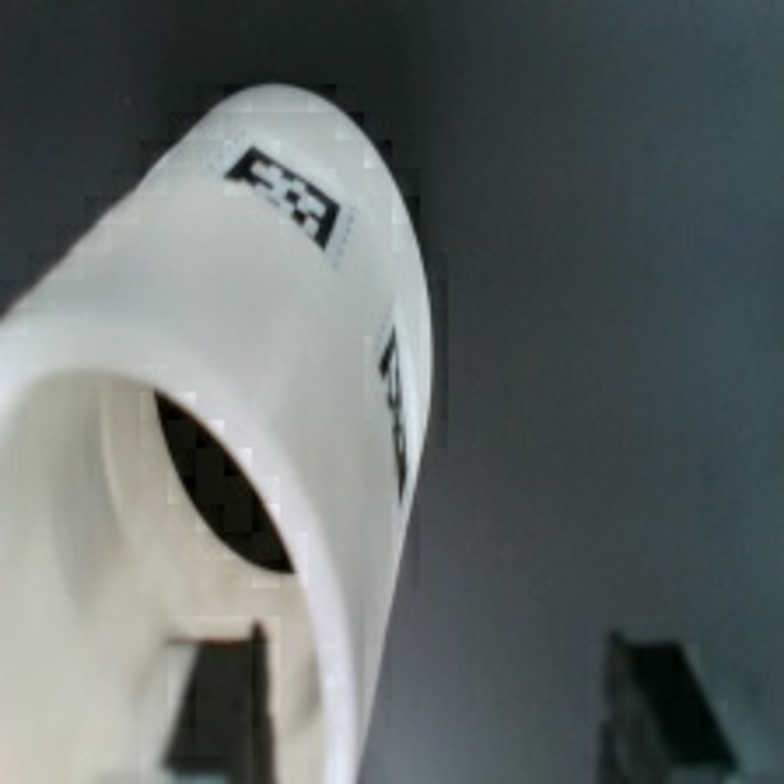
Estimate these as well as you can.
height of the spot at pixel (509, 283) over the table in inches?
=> Around 0.0 inches.
